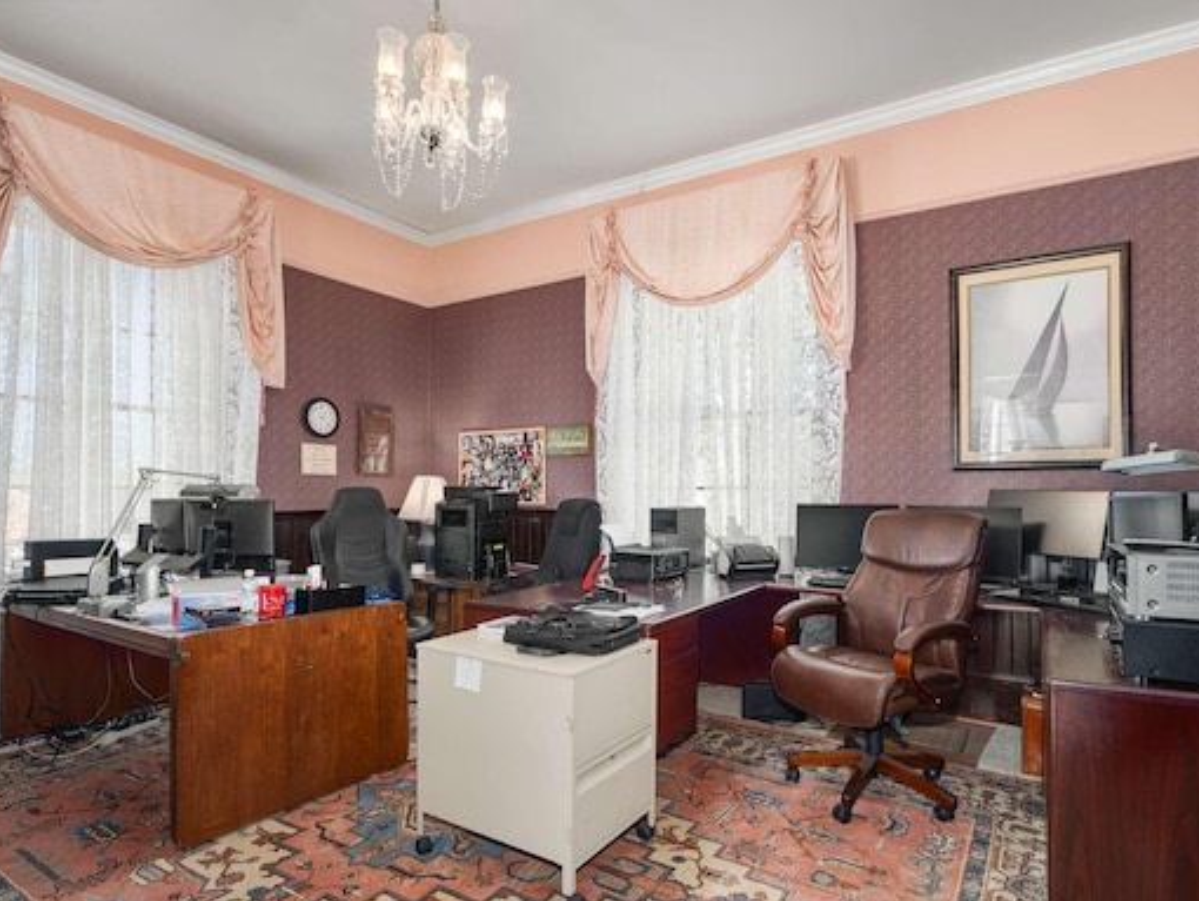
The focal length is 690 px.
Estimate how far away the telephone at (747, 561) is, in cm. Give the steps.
Edges: (714, 559), (779, 557)
Real size across the view ≈ 36.8 cm
Size in the image = sqrt((779 - 714)^2 + (559 - 557)^2) = 65 px
Distance = focal length * real size / size in the image = 690 * 36.8 / 65 = 390.6 cm
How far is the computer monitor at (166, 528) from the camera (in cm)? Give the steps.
Edges: (167, 498), (168, 553)
Real size across the view ≈ 25.0 cm
Size in the image = sqrt((168 - 167)^2 + (553 - 498)^2) = 55 px
Distance = focal length * real size / size in the image = 690 * 25.0 / 55 = 313.6 cm
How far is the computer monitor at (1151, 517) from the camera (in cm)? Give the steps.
Edges: (1107, 517), (1185, 517)
Real size across the view ≈ 30.6 cm
Size in the image = 1185 - 1107 = 78 px
Distance = focal length * real size / size in the image = 690 * 30.6 / 78 = 270.7 cm
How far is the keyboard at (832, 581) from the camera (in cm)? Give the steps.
Edges: (806, 579), (850, 579)
Real size across the view ≈ 23.2 cm
Size in the image = 850 - 806 = 44 px
Distance = focal length * real size / size in the image = 690 * 23.2 / 44 = 363.8 cm
